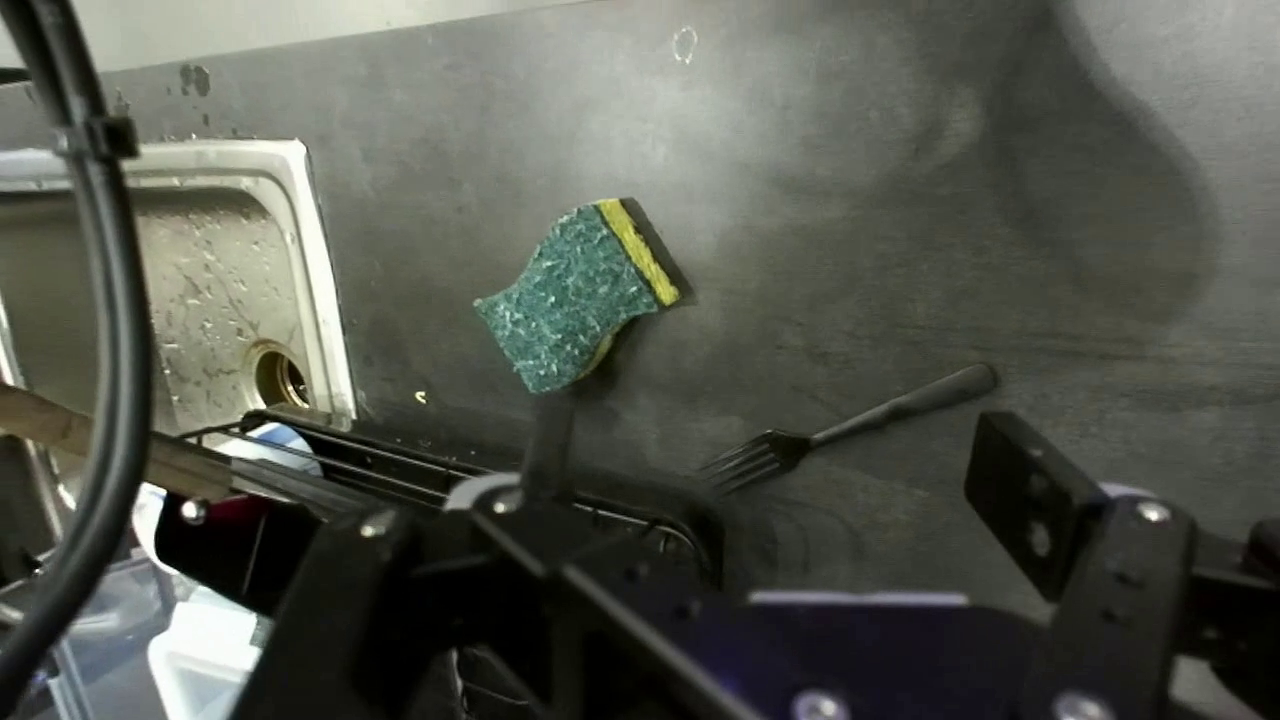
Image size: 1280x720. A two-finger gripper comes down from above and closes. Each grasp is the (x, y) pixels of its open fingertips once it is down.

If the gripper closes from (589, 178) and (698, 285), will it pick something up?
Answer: No

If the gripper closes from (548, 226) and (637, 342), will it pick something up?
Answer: Yes

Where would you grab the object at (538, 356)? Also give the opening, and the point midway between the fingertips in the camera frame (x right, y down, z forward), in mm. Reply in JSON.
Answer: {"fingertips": [[539, 237], [627, 362]], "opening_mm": 90, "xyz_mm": [-34, -36, 430]}

